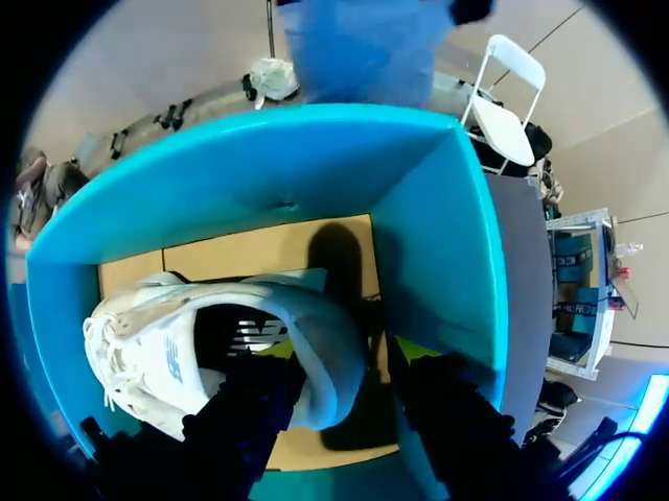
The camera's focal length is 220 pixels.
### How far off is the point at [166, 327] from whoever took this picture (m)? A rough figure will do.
~0.08m

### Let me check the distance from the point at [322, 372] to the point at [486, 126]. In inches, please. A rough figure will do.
~41in

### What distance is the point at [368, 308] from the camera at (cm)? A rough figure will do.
~19cm

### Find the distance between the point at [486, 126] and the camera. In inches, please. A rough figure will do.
~27in

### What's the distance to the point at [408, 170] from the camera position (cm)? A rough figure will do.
~11cm

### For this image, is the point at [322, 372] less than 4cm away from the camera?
no

